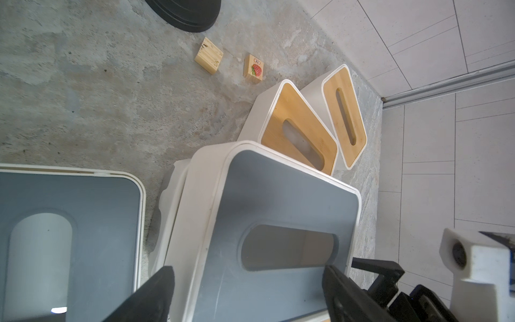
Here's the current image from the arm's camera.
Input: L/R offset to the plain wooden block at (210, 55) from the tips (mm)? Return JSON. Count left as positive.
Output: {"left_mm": 53}
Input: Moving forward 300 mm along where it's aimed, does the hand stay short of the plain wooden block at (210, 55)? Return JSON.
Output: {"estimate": false}
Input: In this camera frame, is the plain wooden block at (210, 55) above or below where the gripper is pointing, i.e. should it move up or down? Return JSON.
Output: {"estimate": "up"}
